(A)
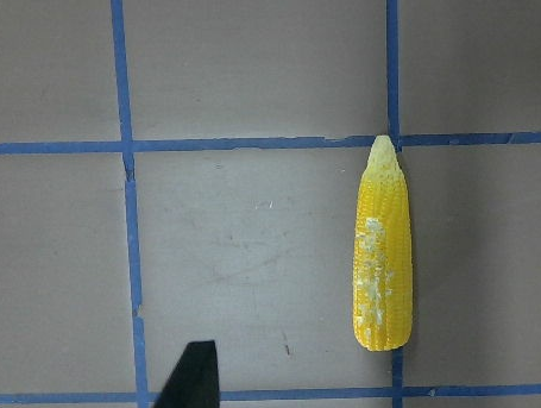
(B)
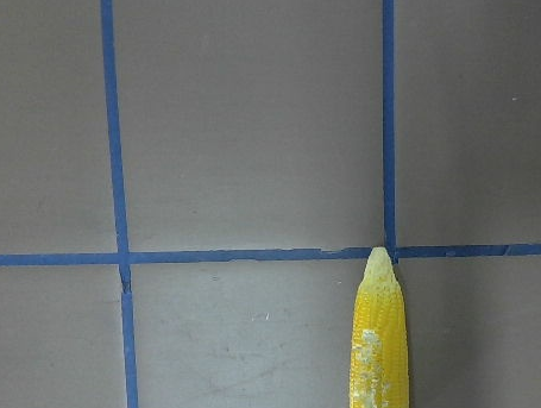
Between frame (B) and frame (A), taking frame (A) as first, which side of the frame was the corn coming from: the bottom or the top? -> The top.
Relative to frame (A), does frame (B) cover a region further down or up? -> Up.
